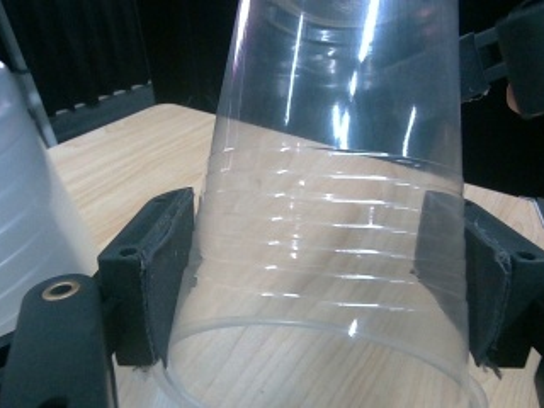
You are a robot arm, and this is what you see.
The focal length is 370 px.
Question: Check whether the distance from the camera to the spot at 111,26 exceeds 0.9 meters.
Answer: Yep

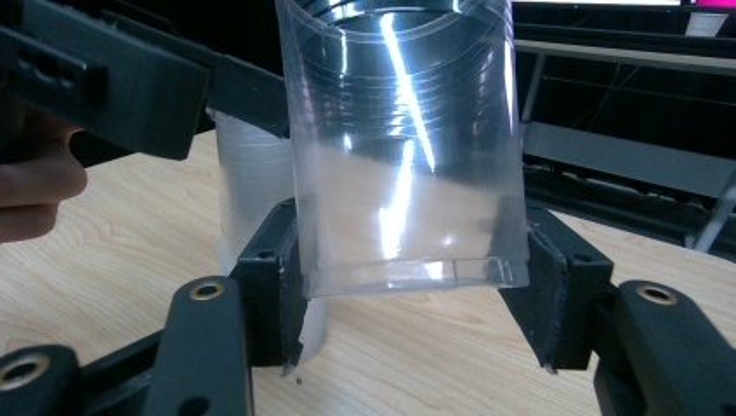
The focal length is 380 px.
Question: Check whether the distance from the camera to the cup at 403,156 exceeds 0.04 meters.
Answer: Yep

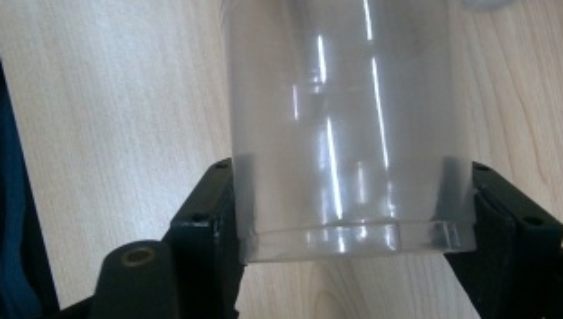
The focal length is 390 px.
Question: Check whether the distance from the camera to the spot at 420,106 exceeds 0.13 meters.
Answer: Nope

